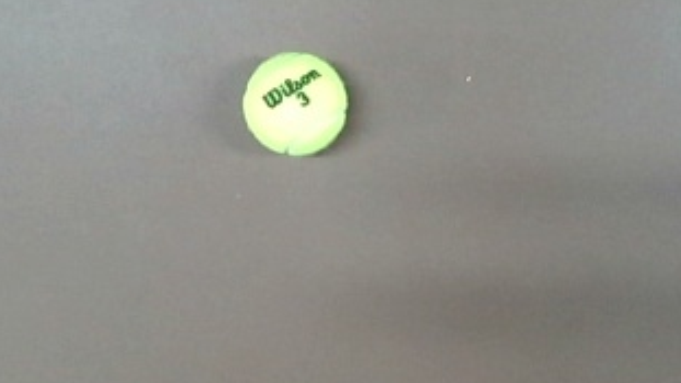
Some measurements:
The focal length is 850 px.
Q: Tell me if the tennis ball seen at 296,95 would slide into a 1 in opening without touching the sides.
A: No
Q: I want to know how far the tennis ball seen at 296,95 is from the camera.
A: Roughly 542 mm
